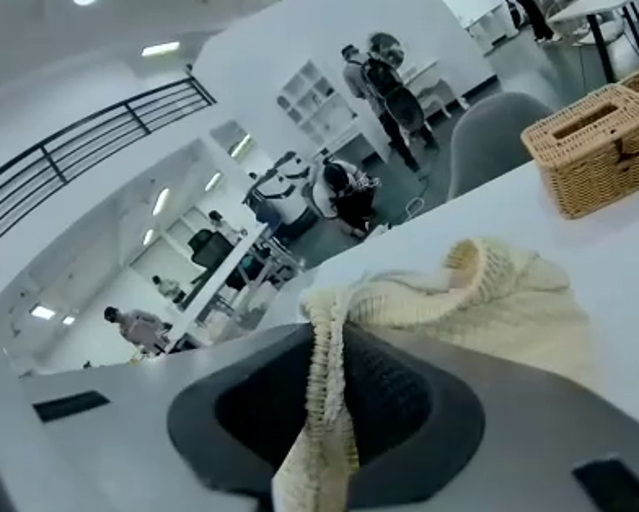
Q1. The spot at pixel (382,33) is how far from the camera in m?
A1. 2.37m

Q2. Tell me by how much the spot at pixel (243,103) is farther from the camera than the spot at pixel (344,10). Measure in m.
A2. 1.55m

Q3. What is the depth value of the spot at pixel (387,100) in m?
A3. 2.42m

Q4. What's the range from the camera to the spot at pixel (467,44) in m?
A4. 2.11m

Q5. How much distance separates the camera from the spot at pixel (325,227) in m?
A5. 3.33m

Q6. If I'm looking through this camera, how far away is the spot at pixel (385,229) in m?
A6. 2.13m

